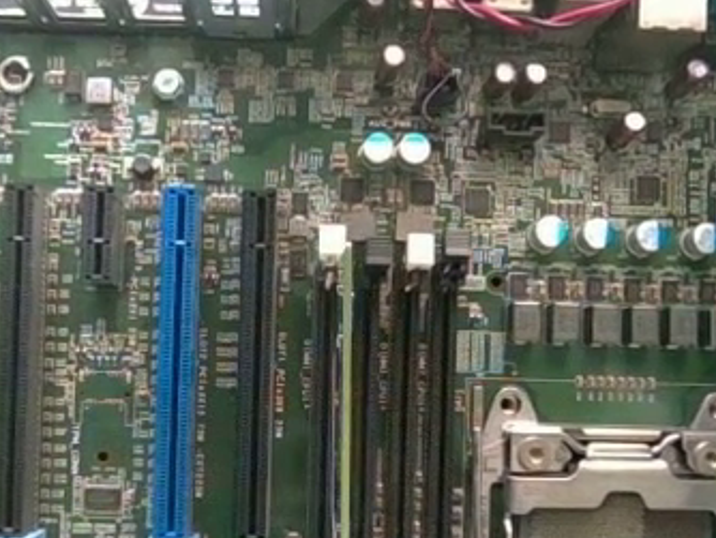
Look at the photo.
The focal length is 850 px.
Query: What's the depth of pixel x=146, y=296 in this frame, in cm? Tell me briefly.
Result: Along the camera's viewing axis, pixel x=146, y=296 is 22.2 centimetres out.
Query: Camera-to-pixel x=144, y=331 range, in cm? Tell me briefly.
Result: The camera is separated from pixel x=144, y=331 by 22.1 centimetres.
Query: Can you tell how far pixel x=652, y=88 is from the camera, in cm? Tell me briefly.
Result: The photo places pixel x=652, y=88 at a depth of 24.1 centimetres.
